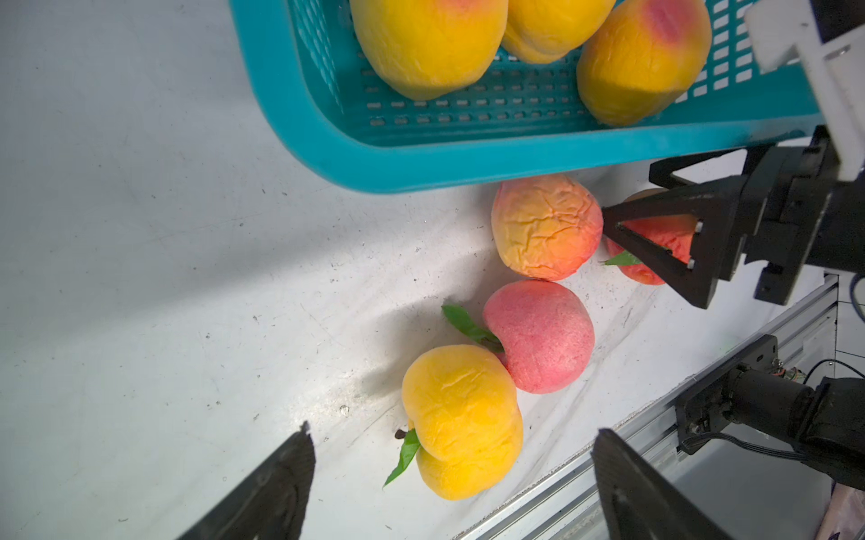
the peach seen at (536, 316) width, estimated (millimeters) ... 58
